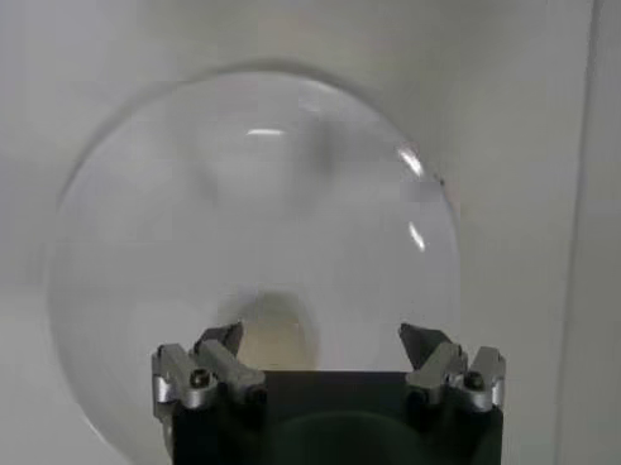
the plate @ (148, 253)/the spot at pixel (524, 96) closer to camera ... The plate @ (148, 253)
the bun @ (270, 327) camera depth ... 0.336 m
estimated depth of the spot at pixel (115, 403) ... 0.303 m
Euclidean the plate @ (148, 253)–the bun @ (270, 327) ... 0.112 m
